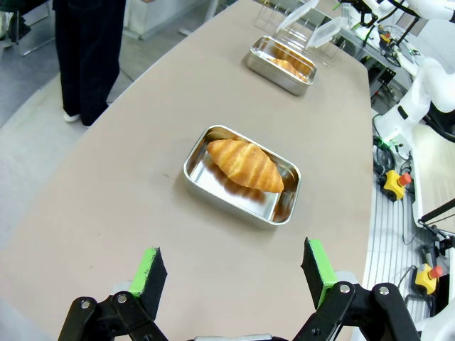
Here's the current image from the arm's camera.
Let's figure out how wide the croissant located at (240, 159) is. Close to 7.0 centimeters.
Can you estimate how long the croissant located at (240, 159) is? Estimated 12.3 centimeters.
Give me the range from the camera to the container located at (272, 202). About 46.0 centimeters from the camera.
Tell me the distance between the camera and the croissant located at (240, 159). It's roughly 42.1 centimeters from the lens.
